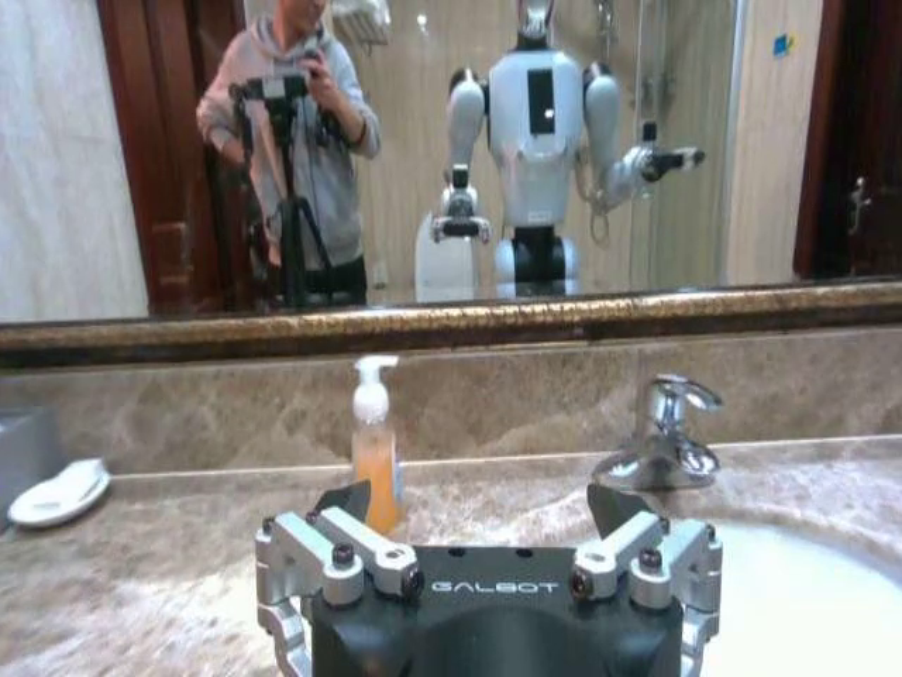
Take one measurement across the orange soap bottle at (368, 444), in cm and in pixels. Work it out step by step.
Physical size ≈ 4.0 cm
Edges: (352, 445), (394, 444)
Size in pixels = √((394 − 352)² + (445 − 444)²) = 42 px
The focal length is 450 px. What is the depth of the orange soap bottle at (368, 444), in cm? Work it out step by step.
Distance = focal length × physical size / size in pixels = 450 × 4.0 / 42 = 42.9 cm
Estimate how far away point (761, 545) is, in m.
0.424
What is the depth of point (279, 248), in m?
1.298
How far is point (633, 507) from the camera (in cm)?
15.8
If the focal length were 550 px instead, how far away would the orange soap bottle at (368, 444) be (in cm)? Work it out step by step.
Distance = focal length × physical size / size in pixels = 550 × 4.0 / 42 = 52.4 cm
